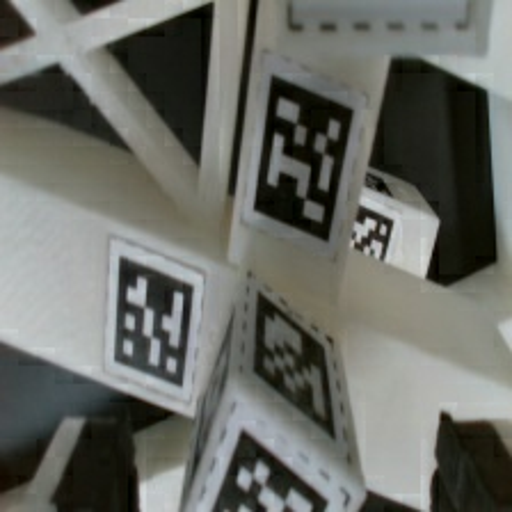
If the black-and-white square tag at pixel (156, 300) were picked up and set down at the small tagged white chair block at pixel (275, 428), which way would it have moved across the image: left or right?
right
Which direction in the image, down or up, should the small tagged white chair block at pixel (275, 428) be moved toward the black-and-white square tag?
up
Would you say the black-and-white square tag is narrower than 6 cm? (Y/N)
Y
